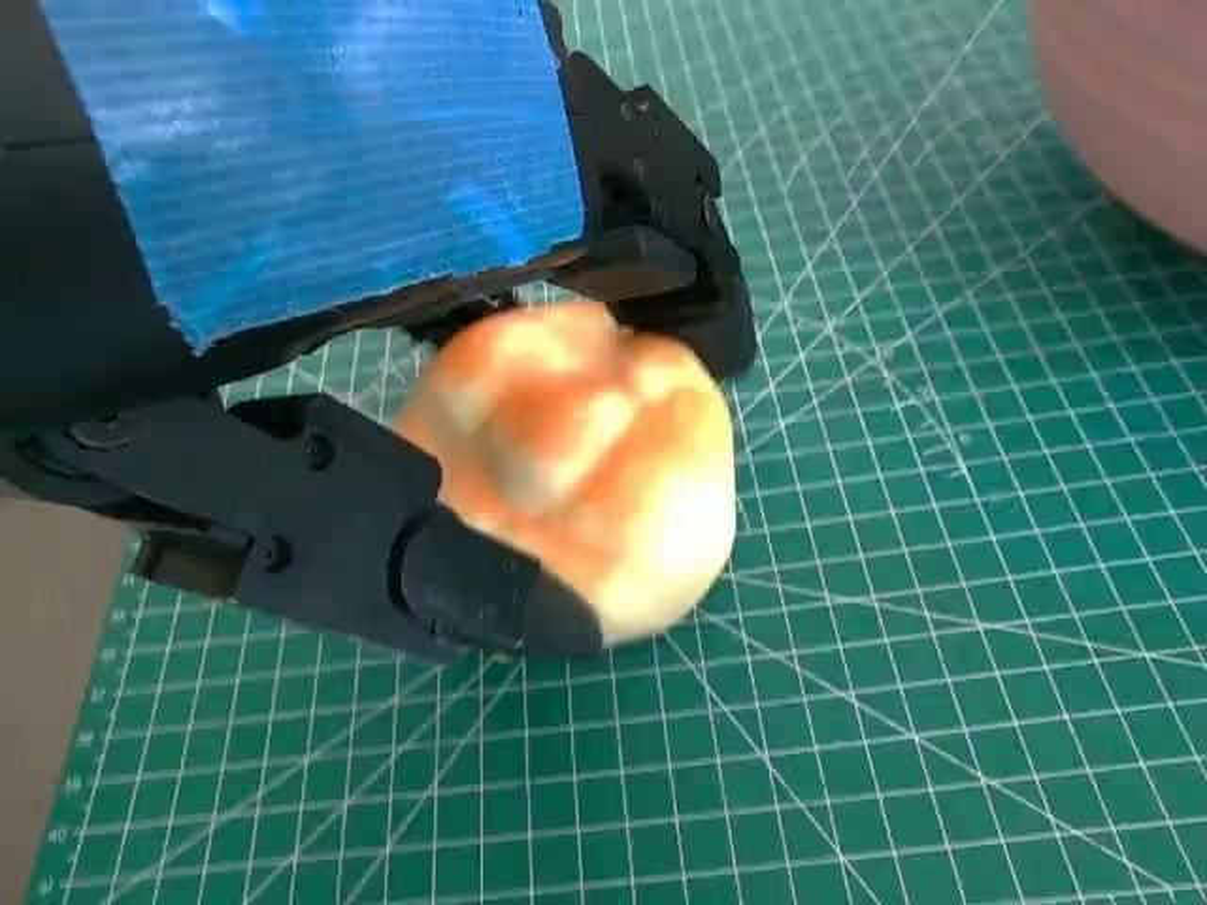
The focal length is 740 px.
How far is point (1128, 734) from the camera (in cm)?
13.6
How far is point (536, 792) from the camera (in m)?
0.145
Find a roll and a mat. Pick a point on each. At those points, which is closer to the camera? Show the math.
Roll: at (595, 462), depth ≈ 12.9 cm
Mat: at (943, 625), depth ≈ 15.1 cm
Comparison: 12.9 < 15.1
Answer: roll
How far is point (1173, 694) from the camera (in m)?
0.138
